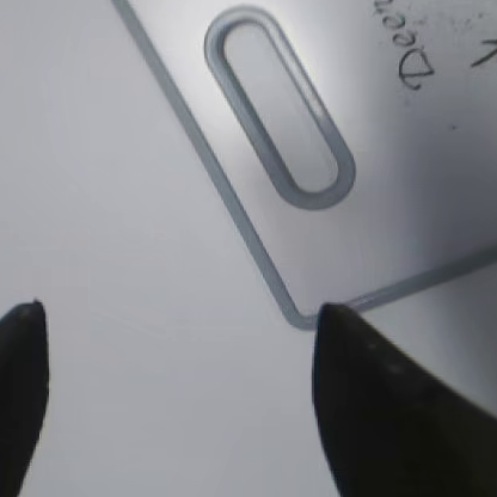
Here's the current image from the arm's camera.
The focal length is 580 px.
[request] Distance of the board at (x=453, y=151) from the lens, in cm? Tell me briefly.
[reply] The z-distance from the camera to the board at (x=453, y=151) is 27 centimeters.
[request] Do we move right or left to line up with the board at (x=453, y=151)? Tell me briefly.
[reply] Compared with the jaws, the board at (x=453, y=151) is off to the right.
